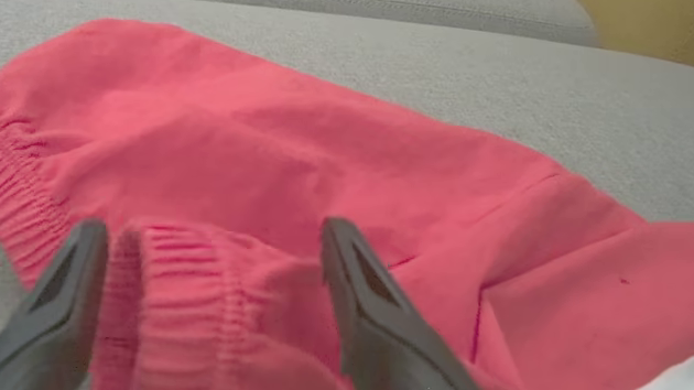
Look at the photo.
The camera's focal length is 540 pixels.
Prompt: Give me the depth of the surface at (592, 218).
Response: 0.223 m.

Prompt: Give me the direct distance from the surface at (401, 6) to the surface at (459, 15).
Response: 0.077 m.

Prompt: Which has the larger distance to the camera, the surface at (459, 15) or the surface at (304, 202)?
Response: The surface at (459, 15).

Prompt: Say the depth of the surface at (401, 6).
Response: 0.605 m.

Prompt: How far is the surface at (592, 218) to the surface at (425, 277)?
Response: 0.081 m.

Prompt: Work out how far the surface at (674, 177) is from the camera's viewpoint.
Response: 0.341 m.

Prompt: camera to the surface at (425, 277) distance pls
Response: 0.177 m.

